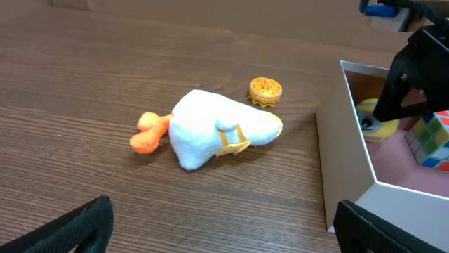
With the gripper as reference, the orange rubber toy sits to the left.
The colour cube lies ahead of the gripper tips, along the gripper axis, by 186mm.
The along-axis distance from the fingertips to the orange rubber toy works out to 159mm.
The left-right offset of the colour cube with respect to the end effector is 262mm to the right.
